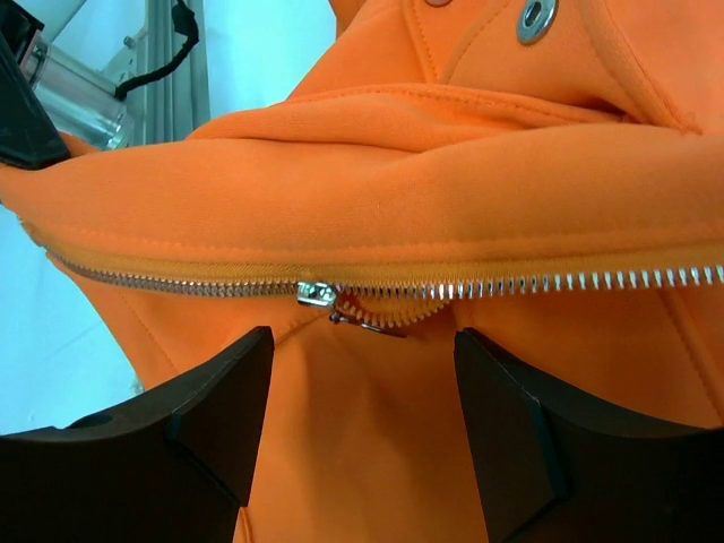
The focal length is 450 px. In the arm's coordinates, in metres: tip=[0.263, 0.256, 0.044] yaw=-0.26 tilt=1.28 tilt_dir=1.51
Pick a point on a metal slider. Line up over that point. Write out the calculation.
Metal slider: at (315, 295)
Going straight down, the gripper lands at: (399, 353)
Error right in the image ≈ 0.003 m
Error up in the image ≈ 0.008 m
Image right, in the arm's axes = (cos(yaw), sin(yaw)) = (cos(-0.26), sin(-0.26)) = (0.966, -0.257)
Image up, in the arm's axes = (-sin(yaw), cos(yaw)) = (0.257, 0.966)
Move = error right × image right + error up × image up = 0.003 × (0.966, -0.257) + 0.008 × (0.257, 0.966) = (0.005, 0.007) m
New position = tip + move = (0.263, 0.256) + (0.005, 0.007) = (0.268, 0.263) m
Length of the move = √(0.005² + 0.007²) = 0.009 m
Already lined up (within 0.02 m)? 0.009 < 0.02, so yes
